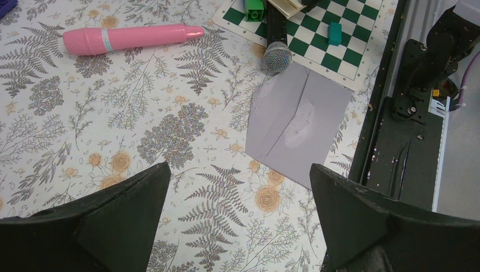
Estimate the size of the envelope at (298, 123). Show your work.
Physical span ≈ 16.2 cm
Edges: (252, 100), (332, 140)
Apparent span = √((332 − 252)² + (140 − 100)²) = 89 px
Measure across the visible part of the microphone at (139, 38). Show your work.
Physical span ≈ 22.9 cm
Edges: (64, 42), (201, 36)
Apparent span = √((201 − 64)² + (42 − 36)²) = 137 px
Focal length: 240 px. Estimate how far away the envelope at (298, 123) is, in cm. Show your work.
Distance = focal length × physical span / apparent span = 240 × 16.2 / 89 = 43.7 cm
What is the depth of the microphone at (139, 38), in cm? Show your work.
Distance = focal length × physical span / apparent span = 240 × 22.9 / 137 = 40.1 cm
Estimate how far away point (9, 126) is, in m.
0.377
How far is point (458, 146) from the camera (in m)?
0.462
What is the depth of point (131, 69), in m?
0.437
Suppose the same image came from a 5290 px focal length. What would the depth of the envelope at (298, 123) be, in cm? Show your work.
Distance = focal length × physical span / apparent span = 5290 × 16.2 / 89 = 962.9 cm
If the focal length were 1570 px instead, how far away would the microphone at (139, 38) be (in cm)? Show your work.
Distance = focal length × physical span / apparent span = 1570 × 22.9 / 137 = 262.4 cm
